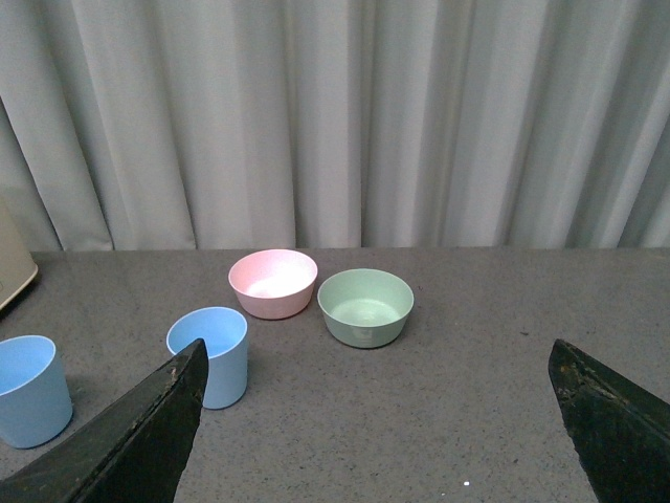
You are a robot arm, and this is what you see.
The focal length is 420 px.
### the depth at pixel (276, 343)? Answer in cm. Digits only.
51.1

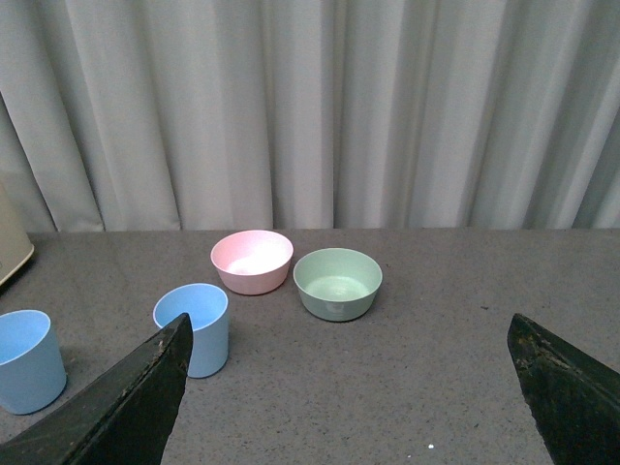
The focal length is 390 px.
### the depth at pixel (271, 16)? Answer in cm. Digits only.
56.1

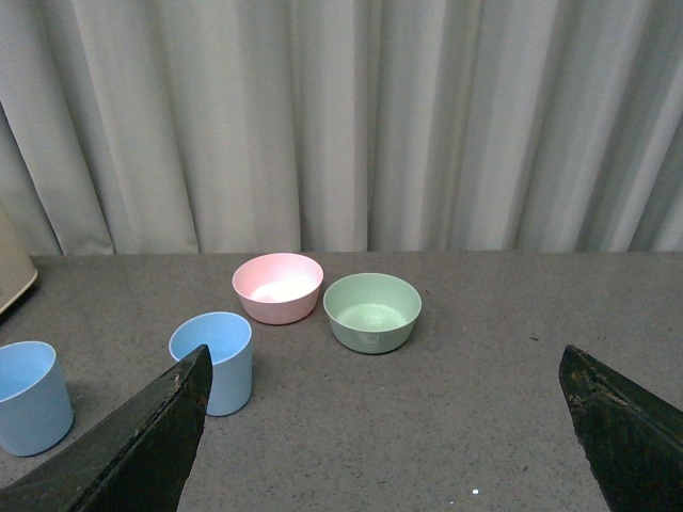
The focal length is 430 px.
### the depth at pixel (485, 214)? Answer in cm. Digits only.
71.5

